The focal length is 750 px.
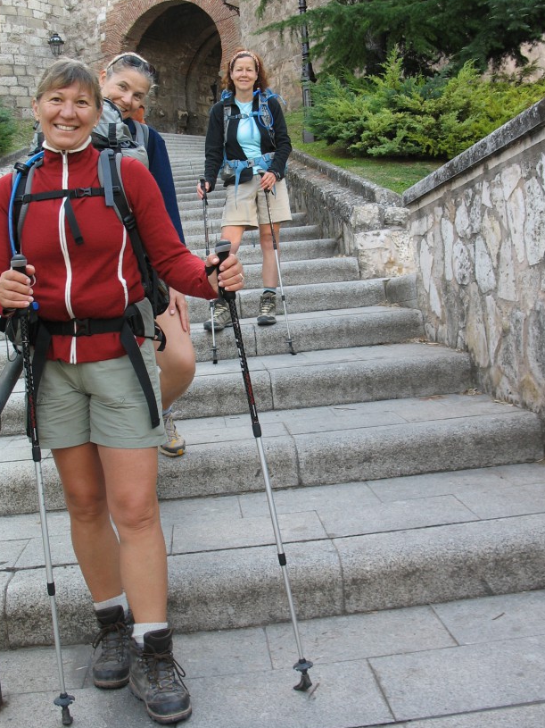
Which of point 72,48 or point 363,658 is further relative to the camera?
point 72,48

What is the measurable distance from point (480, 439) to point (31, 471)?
6.68 ft

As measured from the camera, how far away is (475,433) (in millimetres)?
3478

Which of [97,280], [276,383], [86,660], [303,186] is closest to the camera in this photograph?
[97,280]

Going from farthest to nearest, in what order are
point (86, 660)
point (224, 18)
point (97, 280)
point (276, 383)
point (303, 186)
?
point (224, 18) → point (303, 186) → point (276, 383) → point (86, 660) → point (97, 280)

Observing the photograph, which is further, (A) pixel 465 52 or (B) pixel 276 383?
(A) pixel 465 52

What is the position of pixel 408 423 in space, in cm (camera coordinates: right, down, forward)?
(65, 29, 362)

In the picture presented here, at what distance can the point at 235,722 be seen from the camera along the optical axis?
2.15 m

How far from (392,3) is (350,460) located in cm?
711

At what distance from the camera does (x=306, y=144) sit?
10.5 metres

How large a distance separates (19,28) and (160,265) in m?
22.6

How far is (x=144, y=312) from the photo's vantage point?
230 centimetres

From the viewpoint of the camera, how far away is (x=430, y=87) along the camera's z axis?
833 centimetres

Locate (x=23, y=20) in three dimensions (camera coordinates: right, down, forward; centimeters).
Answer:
(-731, -1005, 2167)

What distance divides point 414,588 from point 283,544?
1.64 feet

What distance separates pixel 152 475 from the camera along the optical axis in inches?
88.3

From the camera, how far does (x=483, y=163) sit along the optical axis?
3966 mm

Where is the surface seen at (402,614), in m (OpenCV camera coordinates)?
(0.46, 0.88, 2.68)

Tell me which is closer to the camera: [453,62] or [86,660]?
[86,660]

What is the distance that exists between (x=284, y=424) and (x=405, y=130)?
5167 millimetres

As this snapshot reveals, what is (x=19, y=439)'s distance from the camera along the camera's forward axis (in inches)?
155

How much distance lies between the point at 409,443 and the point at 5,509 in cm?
183

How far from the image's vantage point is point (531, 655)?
92.0 inches
